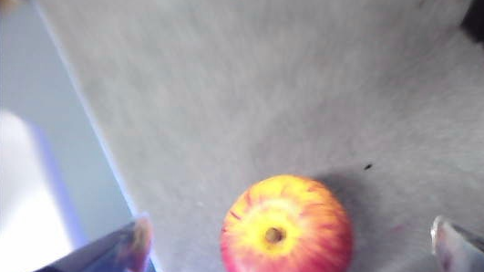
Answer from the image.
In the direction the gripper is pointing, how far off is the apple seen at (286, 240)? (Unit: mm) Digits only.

55

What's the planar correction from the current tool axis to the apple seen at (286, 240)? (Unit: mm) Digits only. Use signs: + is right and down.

-4, 41

